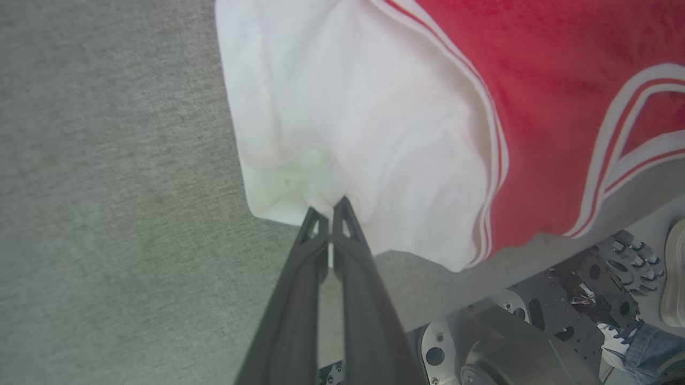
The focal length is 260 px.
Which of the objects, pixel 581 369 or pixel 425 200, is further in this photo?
pixel 581 369

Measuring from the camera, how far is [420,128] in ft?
0.382

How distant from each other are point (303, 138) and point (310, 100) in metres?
0.016

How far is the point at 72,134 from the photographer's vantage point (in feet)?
0.320

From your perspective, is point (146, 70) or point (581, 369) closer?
point (146, 70)

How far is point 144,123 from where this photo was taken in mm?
102

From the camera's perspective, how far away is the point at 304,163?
0.109 metres

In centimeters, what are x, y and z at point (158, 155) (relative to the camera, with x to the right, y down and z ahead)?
(-7.4, -1.1, 10.4)

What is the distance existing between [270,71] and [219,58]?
0.022 meters

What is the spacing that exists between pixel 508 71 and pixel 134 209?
17.9 cm

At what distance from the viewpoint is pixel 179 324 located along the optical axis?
0.373ft

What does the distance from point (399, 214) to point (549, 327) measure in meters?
0.514

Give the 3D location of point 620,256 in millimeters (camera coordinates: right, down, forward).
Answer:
(456, 121, 408)

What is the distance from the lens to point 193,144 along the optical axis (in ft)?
0.349

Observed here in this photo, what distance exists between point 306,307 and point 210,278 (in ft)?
0.235

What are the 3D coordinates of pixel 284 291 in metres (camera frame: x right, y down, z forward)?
(-0.014, 0.026, 0.063)

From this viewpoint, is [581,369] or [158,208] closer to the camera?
[158,208]

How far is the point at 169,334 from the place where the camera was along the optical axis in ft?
0.372

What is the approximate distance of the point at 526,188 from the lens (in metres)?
0.134

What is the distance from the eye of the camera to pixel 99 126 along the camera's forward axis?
0.099m

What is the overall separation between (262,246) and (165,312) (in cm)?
5.0
